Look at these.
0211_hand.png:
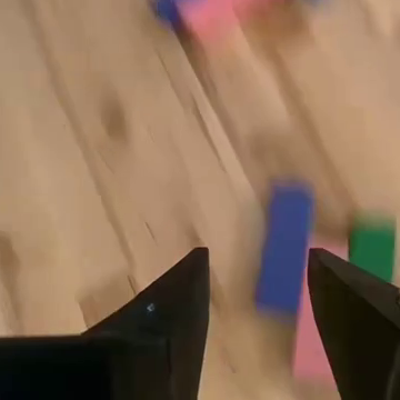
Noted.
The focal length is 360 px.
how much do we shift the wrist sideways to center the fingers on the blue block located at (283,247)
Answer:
It's 1.8 centimetres to the right.
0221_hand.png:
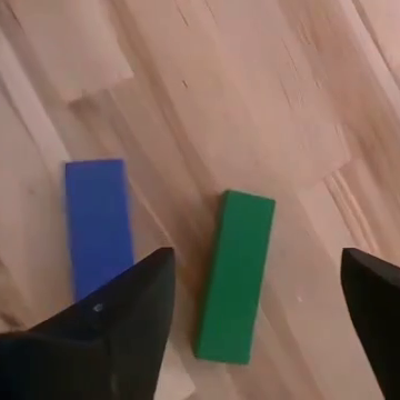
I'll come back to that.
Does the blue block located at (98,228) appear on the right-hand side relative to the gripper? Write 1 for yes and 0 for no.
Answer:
0
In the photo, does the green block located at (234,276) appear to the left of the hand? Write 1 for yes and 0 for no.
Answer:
1
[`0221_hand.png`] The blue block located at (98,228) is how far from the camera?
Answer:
The depth is 14.8 centimetres.
